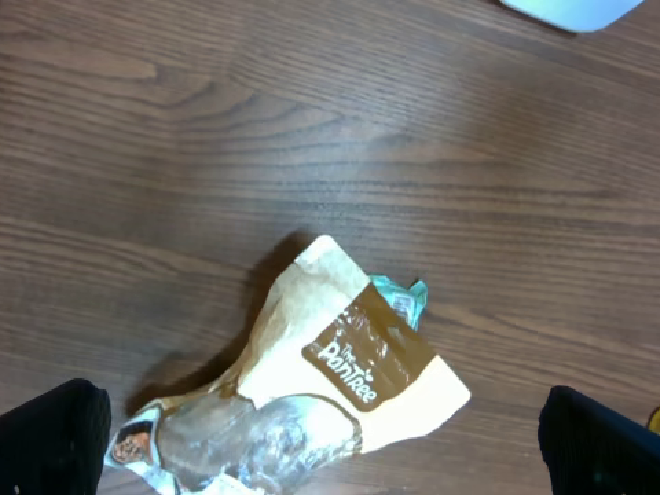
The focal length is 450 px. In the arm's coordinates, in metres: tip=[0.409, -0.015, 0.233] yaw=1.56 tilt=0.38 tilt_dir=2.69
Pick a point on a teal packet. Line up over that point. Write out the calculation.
Teal packet: pixel (407, 300)
Spot straight below the gripper: (264, 256)
Error right in the picture ≈ 0.103 m
Error up in the picture ≈ -0.031 m
Picture right, in the arm's axes = (cos(yaw), sin(yaw)) = (cos(1.56), sin(1.56)) = (0.011, 1.000)
Picture up, in the arm's axes = (-sin(yaw), cos(yaw)) = (-1.000, 0.011)
Move = error right × picture right + error up × picture up = 0.103 × (0.011, 1.000) + (-0.031) × (-1.000, 0.011) = (0.032, 0.103) m
Goal = tip + move = (0.409, -0.015) + (0.032, 0.103) = (0.441, 0.088) m
Length of the move = √(0.032² + 0.103²) = 0.108 m
Lined up already (within 0.02 m)? 0.108 ≥ 0.02, so no
